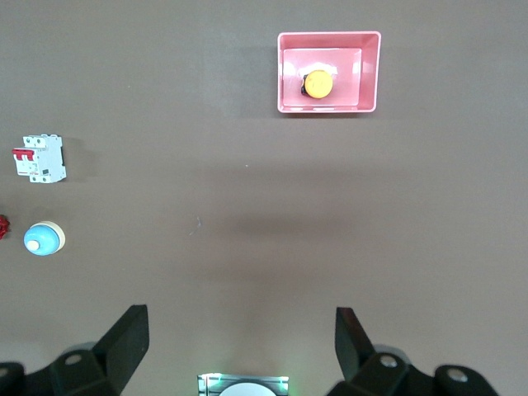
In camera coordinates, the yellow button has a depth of 44.9 centimeters.
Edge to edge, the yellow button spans 3.8 centimeters.
